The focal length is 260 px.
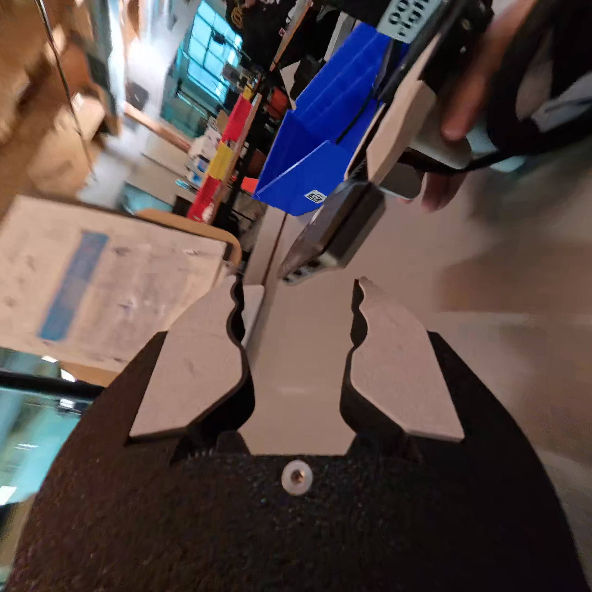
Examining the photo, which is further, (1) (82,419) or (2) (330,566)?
(1) (82,419)

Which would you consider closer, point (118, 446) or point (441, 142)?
point (118, 446)

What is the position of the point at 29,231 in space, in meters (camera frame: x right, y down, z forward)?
(-0.520, -0.126, 0.517)

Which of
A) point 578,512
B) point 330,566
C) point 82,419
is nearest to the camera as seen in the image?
point 330,566

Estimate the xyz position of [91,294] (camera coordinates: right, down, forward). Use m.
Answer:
(-0.374, -0.003, 0.481)

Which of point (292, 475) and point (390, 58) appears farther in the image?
point (390, 58)

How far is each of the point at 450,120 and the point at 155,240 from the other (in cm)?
51.6

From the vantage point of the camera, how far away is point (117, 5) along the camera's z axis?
11.836 feet

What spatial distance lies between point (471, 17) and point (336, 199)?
0.12 metres

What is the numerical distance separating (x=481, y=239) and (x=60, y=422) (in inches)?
278.31

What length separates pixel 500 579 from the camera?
0.04 meters

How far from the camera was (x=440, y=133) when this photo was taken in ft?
0.51

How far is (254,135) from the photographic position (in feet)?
6.68

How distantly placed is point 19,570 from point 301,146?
65.6 centimetres

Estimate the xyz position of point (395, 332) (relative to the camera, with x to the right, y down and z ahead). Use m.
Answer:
(0.035, 0.013, 0.088)

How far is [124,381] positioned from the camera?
72 millimetres

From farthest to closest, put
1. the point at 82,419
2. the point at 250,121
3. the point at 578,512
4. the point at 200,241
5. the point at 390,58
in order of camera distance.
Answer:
1. the point at 250,121
2. the point at 200,241
3. the point at 390,58
4. the point at 578,512
5. the point at 82,419

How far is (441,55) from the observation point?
13.8 cm

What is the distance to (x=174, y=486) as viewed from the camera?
0.05 metres

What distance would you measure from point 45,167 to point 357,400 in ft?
23.36

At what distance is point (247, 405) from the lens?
72mm

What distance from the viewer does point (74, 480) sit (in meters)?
0.05

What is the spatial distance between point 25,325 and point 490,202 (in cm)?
70.0
